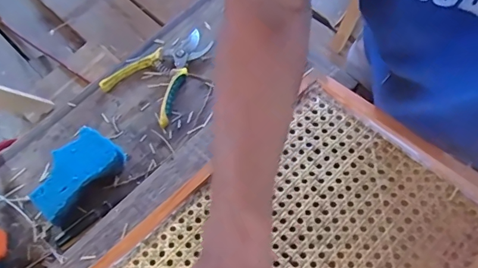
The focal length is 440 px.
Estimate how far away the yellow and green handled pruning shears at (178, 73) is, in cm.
73.7
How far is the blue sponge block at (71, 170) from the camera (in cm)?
63.3
